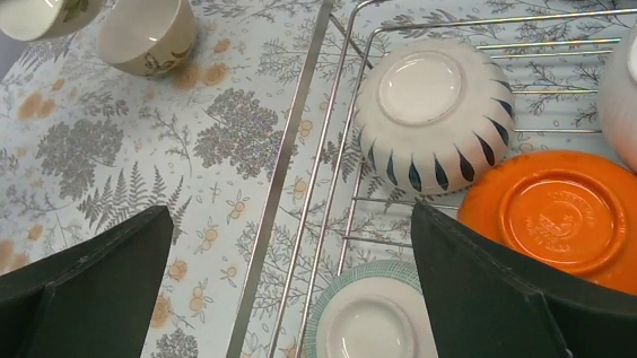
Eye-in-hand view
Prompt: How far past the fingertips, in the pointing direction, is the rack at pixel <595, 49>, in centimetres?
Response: 19.1

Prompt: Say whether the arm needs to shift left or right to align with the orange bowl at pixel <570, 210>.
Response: right

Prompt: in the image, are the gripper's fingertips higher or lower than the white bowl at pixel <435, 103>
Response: Lower

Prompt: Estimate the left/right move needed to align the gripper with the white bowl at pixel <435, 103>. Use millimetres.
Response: right by 88

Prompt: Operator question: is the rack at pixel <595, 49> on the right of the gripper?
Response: Yes

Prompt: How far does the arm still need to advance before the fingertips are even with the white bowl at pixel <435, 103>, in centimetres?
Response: 12.1

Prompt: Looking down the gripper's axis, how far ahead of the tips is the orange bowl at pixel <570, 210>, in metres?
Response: 0.039

